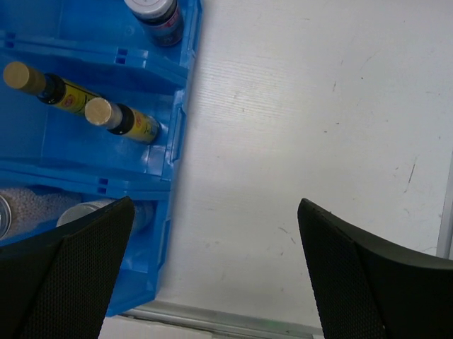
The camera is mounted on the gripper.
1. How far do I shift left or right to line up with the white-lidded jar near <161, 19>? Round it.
About 8 cm to the left, I think.
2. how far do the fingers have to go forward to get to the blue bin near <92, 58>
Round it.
Something like 22 cm.
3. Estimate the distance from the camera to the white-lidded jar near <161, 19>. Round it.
Estimated at 34 cm.
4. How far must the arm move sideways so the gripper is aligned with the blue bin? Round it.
15 cm to the left, roughly.
